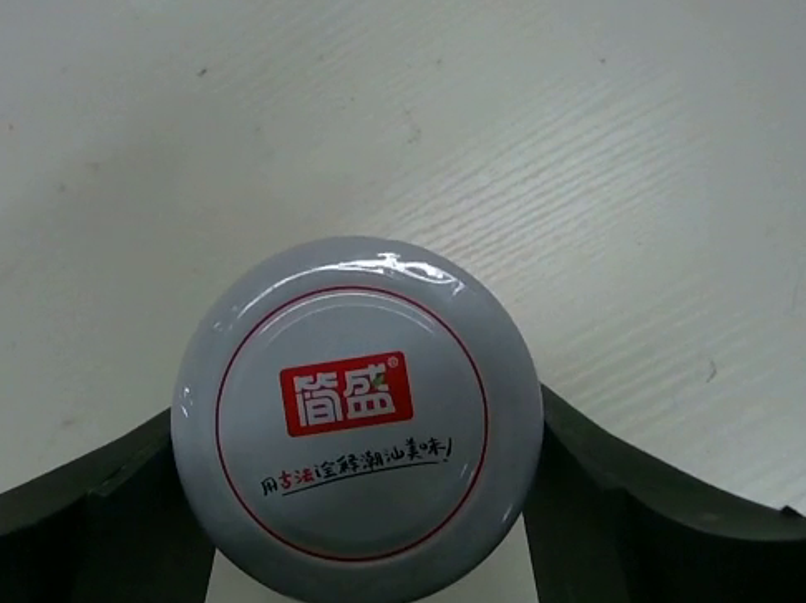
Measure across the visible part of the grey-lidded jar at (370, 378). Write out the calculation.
Actual size ~ 5.7 cm
Edges: (298, 596), (415, 247)
Apparent size = sqrt((415 - 298)**2 + (596 - 247)**2) = 368 px
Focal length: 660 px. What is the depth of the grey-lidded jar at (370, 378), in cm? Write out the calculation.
Depth = focal length * actual size / apparent size = 660 * 5.7 / 368 = 10.2 cm
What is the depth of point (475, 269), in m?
0.200
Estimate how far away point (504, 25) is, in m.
0.203
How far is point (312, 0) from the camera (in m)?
0.210
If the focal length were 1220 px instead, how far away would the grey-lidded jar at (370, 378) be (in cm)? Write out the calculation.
Depth = focal length * actual size / apparent size = 1220 * 5.7 / 368 = 18.9 cm
